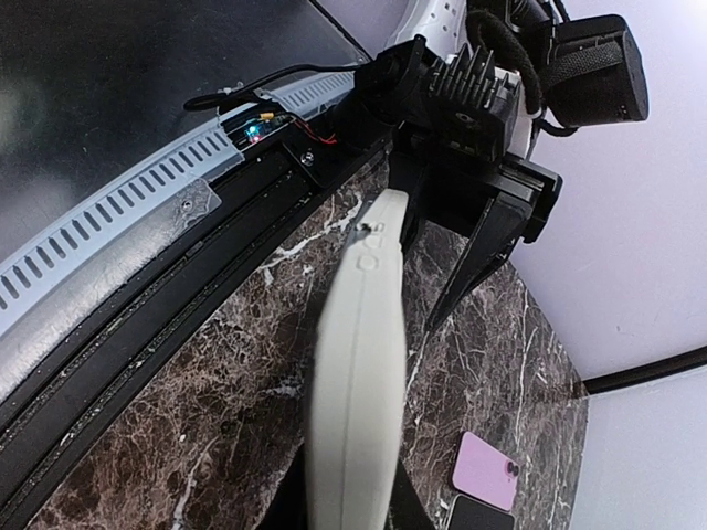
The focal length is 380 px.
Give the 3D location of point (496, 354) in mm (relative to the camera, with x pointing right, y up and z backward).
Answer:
(212, -123, -485)

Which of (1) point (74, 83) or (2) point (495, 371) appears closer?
(1) point (74, 83)

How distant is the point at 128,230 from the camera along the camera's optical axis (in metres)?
0.24

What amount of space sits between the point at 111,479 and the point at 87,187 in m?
0.20

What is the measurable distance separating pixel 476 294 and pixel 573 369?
0.38m

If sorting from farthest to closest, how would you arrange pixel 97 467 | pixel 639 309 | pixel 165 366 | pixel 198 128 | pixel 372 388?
pixel 639 309 > pixel 198 128 > pixel 165 366 > pixel 97 467 > pixel 372 388

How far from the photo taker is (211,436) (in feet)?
0.77

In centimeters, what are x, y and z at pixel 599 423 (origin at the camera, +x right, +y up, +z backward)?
(56.2, -34.5, -65.0)

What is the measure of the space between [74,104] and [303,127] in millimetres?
232

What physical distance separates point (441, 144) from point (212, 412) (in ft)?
0.74

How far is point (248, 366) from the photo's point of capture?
0.888 feet

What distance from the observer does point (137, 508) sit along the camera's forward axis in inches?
7.23

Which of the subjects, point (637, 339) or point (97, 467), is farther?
point (637, 339)

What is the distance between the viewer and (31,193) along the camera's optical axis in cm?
20.0

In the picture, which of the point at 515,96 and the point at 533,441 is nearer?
the point at 515,96

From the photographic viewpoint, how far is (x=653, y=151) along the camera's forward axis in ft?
1.39

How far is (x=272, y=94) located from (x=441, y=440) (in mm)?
416

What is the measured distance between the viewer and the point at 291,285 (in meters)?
0.32

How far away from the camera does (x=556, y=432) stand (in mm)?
543

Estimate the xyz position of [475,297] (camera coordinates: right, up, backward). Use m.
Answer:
(0.181, -0.043, -0.495)

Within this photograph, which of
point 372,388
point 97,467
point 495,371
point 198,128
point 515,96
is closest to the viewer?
point 372,388

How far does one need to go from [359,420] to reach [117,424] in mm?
229

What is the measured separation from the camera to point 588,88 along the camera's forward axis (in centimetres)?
16.6
